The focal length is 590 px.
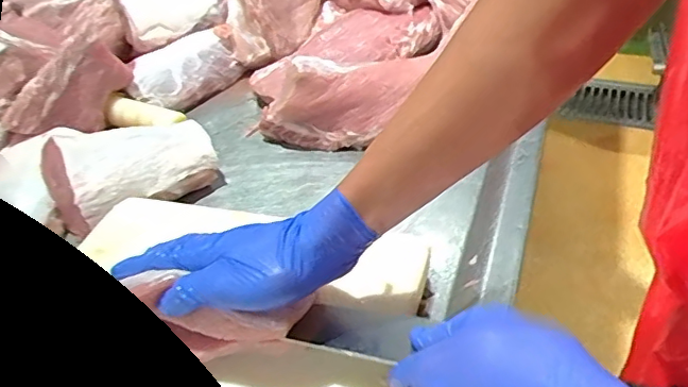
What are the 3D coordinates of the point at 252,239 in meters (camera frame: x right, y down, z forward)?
(-0.060, 0.030, 0.386)

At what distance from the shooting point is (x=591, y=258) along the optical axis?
5.017 feet

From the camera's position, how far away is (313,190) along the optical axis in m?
0.606

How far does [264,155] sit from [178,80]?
174 millimetres

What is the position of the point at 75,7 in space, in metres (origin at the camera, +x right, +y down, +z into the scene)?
(-0.394, -0.273, 0.875)

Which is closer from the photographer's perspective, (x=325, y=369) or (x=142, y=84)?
(x=325, y=369)

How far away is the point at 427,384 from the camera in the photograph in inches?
12.65

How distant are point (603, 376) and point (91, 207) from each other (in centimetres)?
46.4

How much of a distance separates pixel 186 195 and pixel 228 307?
0.263 metres

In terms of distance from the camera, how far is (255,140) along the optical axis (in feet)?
2.270

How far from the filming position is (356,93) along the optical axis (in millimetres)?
636

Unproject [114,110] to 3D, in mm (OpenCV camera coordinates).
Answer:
(-273, -99, 705)

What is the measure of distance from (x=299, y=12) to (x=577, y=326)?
1.020m

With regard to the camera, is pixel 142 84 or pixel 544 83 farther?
pixel 142 84

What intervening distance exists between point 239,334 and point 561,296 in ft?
4.040

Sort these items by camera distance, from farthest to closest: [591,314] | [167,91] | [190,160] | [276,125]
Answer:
1. [591,314]
2. [167,91]
3. [276,125]
4. [190,160]

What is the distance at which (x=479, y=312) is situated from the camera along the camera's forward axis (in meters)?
0.335

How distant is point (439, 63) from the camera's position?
1.154ft

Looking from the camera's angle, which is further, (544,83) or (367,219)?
(367,219)

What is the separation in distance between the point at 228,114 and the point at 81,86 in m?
0.171

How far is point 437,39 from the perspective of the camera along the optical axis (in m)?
0.767

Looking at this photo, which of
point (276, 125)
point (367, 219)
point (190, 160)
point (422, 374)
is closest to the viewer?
point (422, 374)

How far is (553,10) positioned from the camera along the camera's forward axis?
1.007 ft
